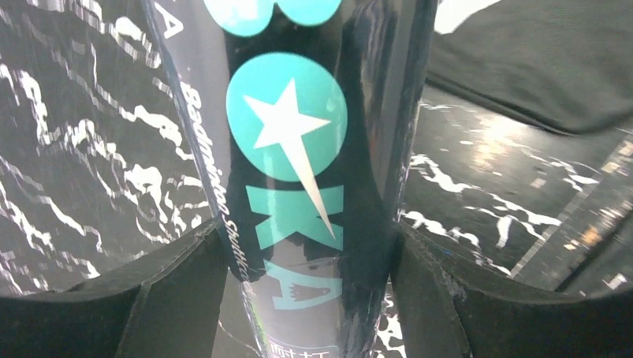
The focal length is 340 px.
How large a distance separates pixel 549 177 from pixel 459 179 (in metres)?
0.057

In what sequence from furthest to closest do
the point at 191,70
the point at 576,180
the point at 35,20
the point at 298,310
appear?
the point at 35,20
the point at 576,180
the point at 298,310
the point at 191,70

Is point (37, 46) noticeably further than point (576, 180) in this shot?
Yes

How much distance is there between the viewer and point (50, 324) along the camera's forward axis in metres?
0.045

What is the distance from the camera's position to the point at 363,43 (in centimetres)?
6.1

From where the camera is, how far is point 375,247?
103 mm

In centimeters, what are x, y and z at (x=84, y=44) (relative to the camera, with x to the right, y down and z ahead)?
(-20.7, -12.0, 30.1)

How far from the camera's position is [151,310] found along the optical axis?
0.226 feet

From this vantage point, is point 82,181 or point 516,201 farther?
point 82,181

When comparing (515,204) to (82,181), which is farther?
(82,181)

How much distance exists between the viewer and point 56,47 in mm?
309

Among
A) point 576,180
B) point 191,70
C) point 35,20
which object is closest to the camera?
point 191,70

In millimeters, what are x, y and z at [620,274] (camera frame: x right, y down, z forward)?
(209, 66, 233)

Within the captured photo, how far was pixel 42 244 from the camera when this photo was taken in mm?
354

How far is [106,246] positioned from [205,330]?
0.290 metres

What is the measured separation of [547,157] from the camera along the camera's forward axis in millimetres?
228

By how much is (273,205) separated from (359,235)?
0.027m

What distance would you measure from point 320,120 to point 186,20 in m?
0.030

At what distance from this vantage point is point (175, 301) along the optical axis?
0.265 ft

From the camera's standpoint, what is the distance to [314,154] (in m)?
0.074

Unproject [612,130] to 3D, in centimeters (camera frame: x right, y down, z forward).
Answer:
(18.8, -3.1, 21.6)

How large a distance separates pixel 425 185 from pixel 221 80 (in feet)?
0.690

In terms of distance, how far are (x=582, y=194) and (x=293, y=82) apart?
24.5 centimetres
